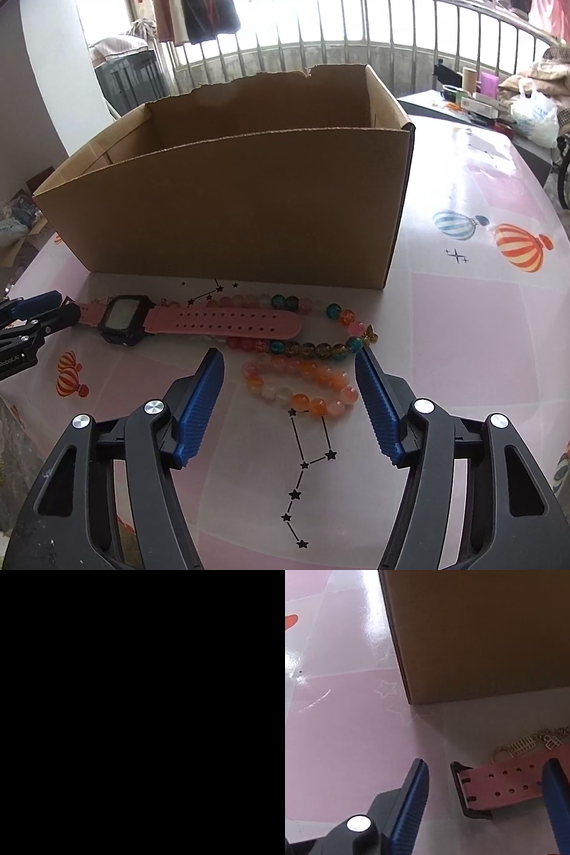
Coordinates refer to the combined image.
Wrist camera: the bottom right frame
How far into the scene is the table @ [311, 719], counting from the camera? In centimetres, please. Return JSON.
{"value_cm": 17.1}
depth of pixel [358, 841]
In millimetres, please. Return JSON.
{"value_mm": 76}
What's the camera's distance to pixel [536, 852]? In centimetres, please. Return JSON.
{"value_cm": 11.7}
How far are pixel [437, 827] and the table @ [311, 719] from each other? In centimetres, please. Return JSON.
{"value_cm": 9.6}
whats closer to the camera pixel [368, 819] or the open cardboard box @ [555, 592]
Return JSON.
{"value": "pixel [368, 819]"}
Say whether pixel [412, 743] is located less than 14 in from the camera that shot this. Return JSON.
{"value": true}
